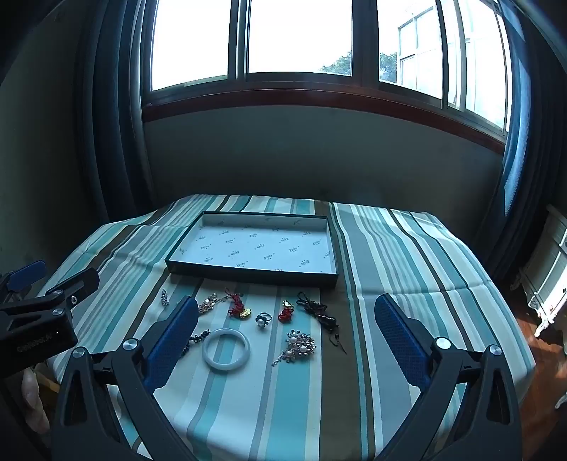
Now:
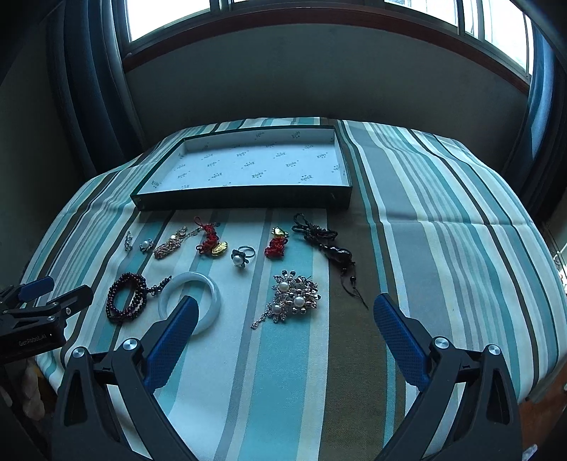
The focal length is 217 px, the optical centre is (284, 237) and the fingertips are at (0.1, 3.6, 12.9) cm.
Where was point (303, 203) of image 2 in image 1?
[303, 284]
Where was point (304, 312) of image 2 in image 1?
[306, 355]
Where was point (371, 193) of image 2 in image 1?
[352, 274]
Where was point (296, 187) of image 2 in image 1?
[298, 274]
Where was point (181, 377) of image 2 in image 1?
[222, 398]
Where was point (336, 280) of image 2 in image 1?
[325, 336]
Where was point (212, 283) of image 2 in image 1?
[244, 337]
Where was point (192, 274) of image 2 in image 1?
[227, 330]
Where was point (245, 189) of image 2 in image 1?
[261, 272]
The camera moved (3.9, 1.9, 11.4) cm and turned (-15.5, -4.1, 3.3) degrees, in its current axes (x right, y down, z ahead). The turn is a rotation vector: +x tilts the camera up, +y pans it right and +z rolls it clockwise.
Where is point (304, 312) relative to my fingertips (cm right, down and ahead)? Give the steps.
Same point in image 1: (306, 355)
Lens distortion: too large to triangulate
Depth ~ 17.8 cm
Right of the camera ~ 1.7 cm
Down from the camera ~ 6.4 cm
Offset = (right, down, depth) - fingertips = (1.7, 6.4, 17.8) - (0.1, 3.6, 12.9) = (1.6, 2.8, 4.9) cm
Between the fingers? no
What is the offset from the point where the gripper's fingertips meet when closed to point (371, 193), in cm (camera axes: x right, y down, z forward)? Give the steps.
Same point in image 1: (352, 274)
Lens distortion: too large to triangulate
Depth ~ 28.6 cm
Right of the camera ~ 12.3 cm
Down from the camera ~ -6.3 cm
Offset = (right, down, depth) - fingertips = (12.3, -6.3, 28.6) - (0.1, 3.6, 12.9) = (12.2, -9.9, 15.7) cm
Between the fingers? no
